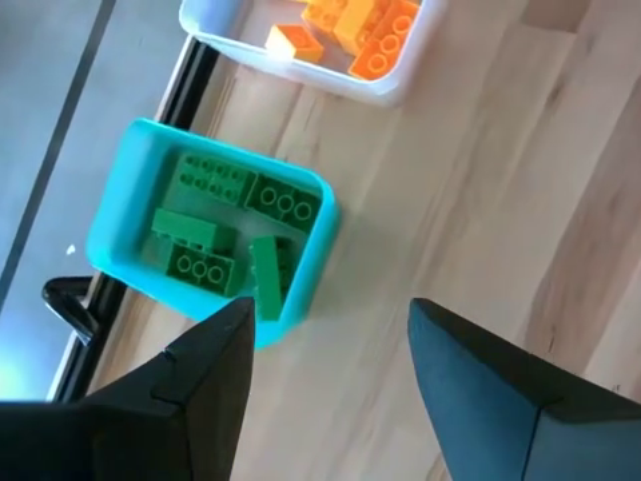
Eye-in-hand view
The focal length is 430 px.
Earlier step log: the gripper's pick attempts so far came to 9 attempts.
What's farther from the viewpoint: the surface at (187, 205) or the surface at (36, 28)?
the surface at (36, 28)

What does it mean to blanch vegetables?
Boil briefly, then cool in ice water

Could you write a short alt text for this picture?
A gripper's two dark fingers hover over a wooden surface near two plastic containers of toy bricks.

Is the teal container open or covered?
Open, with no lid

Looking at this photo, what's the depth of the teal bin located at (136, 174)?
14.4 in

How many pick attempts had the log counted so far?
9 attempts

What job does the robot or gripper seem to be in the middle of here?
It seems to be sorting toy building bricks into containers by colour.

